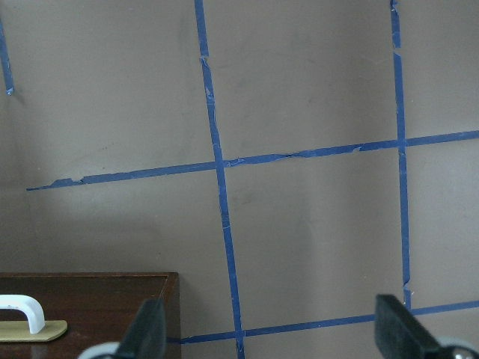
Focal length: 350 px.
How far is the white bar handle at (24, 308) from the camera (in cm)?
31.4
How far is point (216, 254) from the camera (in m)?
0.462
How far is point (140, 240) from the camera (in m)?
0.456
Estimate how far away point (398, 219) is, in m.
0.462
